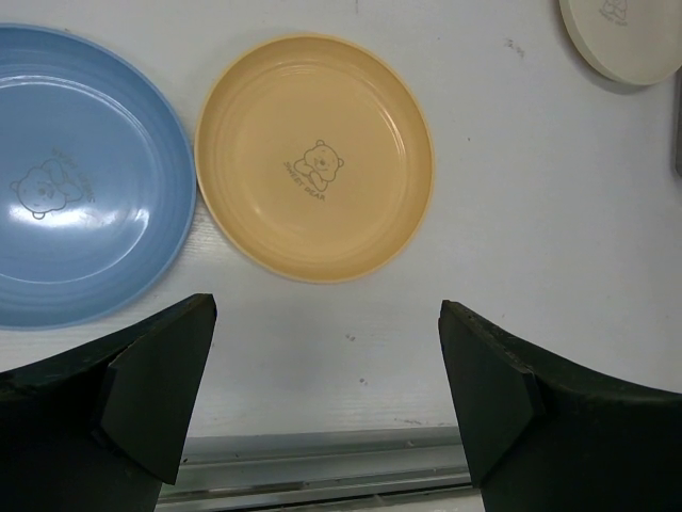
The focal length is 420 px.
Input: Quick check: width of the yellow-orange plate at (313, 152) in cm? Answer in a sentence.
Output: I'd put it at 19cm.
Input: Identify the one closer to the camera: the yellow-orange plate at (313, 152) or the blue plate at (98, 181). Answer in a sentence.
Output: The blue plate is the nearer one.
Input: Please compute the straight-line distance between the blue plate at (98, 181) and the yellow-orange plate at (313, 152). I need it in cm. Answer in a sentence.
Output: I'd say 16cm.
